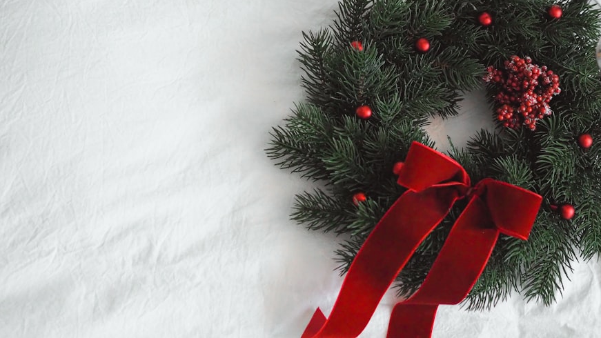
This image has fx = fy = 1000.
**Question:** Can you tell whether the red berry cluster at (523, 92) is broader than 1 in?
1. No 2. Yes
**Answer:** 2. Yes

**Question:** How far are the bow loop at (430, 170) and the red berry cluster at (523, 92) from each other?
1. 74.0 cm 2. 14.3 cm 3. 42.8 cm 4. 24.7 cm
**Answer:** 2. 14.3 cm

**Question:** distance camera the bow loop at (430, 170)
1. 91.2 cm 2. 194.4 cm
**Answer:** 1. 91.2 cm

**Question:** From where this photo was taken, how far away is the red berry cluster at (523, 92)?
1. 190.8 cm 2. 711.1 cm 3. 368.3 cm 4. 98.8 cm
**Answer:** 4. 98.8 cm

